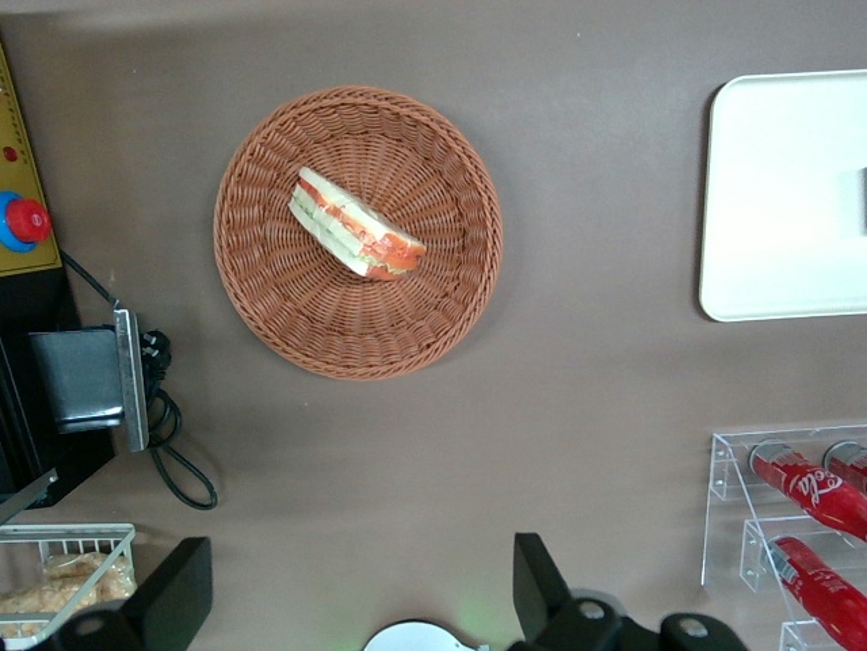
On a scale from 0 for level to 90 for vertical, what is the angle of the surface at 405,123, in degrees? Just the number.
50
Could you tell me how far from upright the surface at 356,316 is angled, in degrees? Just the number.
78
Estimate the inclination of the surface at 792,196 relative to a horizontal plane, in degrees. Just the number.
1
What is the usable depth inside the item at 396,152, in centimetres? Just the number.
5.3
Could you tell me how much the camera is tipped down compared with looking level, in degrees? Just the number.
80
